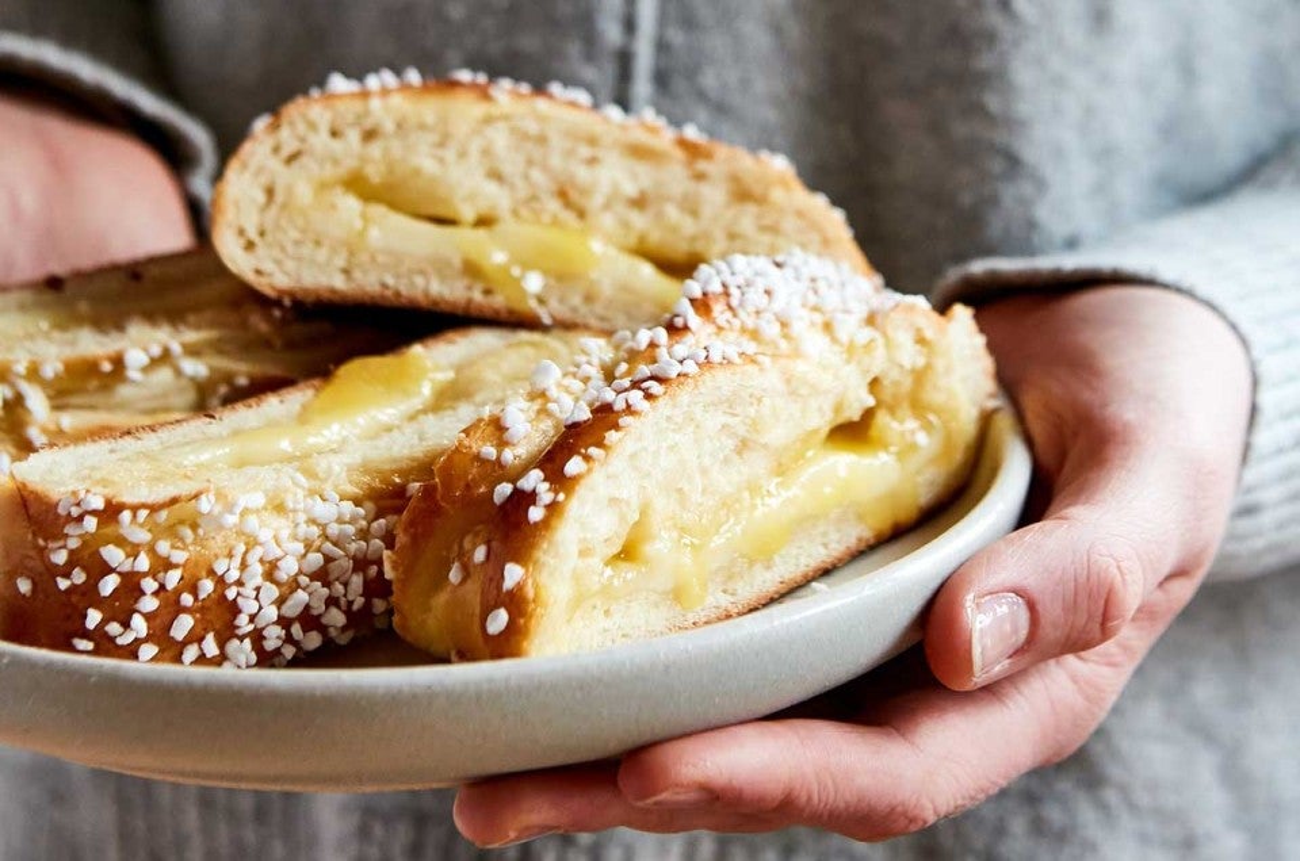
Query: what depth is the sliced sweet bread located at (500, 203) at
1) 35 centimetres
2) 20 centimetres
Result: 1
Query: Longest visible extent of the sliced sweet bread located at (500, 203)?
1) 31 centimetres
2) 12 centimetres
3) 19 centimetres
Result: 2
